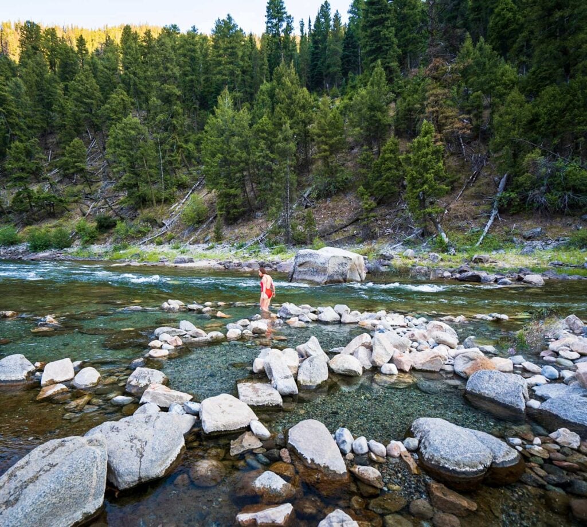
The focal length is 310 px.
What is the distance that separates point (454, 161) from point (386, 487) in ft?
109

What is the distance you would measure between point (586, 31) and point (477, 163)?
10304 millimetres

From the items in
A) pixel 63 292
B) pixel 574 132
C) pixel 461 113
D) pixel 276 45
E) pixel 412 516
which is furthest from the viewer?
pixel 276 45

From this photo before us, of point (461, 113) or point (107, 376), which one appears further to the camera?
point (461, 113)

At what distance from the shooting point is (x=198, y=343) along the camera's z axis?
6836 mm

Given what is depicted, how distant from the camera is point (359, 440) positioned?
347 cm

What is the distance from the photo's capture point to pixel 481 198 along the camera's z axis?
85.0 ft

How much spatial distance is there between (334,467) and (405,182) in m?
27.1

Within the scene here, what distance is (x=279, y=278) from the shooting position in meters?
18.0

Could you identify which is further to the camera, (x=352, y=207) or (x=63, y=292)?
(x=352, y=207)

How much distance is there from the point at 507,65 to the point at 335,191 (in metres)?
18.7

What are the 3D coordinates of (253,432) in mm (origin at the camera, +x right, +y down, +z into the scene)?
(-482, 2017, 3695)

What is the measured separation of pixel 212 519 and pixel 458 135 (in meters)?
34.3

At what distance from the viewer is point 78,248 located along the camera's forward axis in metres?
38.1

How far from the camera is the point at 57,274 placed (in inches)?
743

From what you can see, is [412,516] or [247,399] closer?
[412,516]

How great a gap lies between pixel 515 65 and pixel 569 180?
1940 cm

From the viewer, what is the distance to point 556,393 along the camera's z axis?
4.42m

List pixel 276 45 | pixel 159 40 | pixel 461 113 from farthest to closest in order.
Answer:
pixel 276 45 → pixel 159 40 → pixel 461 113

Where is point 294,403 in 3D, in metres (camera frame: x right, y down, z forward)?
(0.02, 2.02, 4.45)

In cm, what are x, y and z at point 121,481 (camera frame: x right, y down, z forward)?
(-157, 198, 282)

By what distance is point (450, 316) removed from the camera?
9.00 meters

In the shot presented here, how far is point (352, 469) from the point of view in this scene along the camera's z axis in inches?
123
